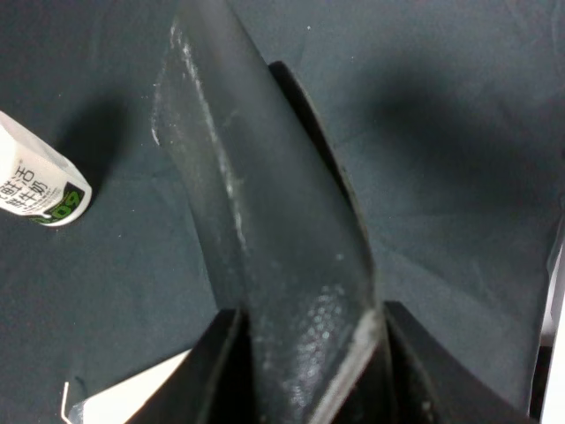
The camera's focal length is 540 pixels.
From the viewpoint of this photo, the spot at pixel <506, 209> is 38 centimetres away.
The spot at pixel <130, 255> is at a depth of 42 centimetres.
Between the spot at pixel <557, 353> and the spot at pixel <536, 68>, the more distant from the lens is the spot at pixel <536, 68>.
In this image, the depth of the spot at pixel <43, 330> is roughly 41 centimetres.
